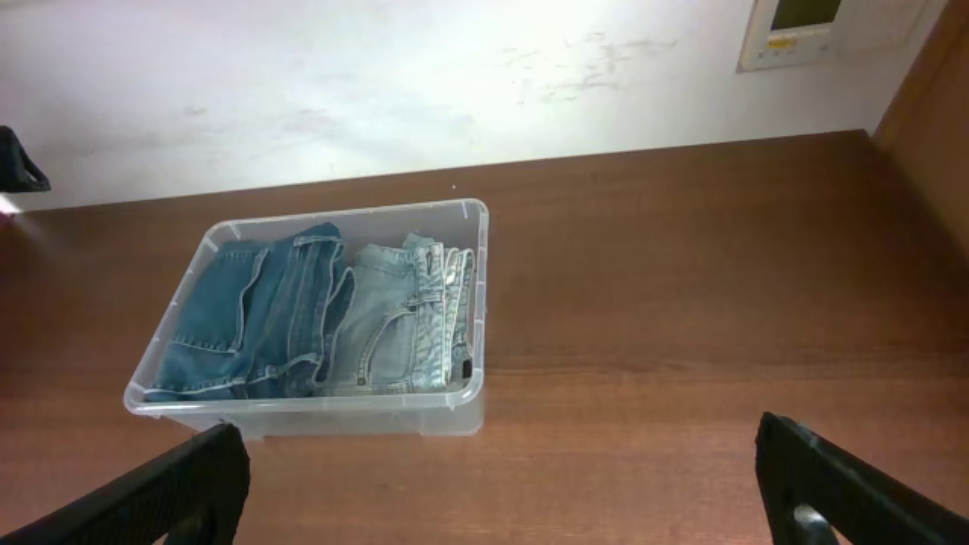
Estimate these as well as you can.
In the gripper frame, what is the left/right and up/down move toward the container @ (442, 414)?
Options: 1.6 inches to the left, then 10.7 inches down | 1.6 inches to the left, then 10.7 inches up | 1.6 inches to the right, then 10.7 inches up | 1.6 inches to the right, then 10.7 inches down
1.6 inches to the left, then 10.7 inches down
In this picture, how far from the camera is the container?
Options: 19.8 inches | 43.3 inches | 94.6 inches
19.8 inches
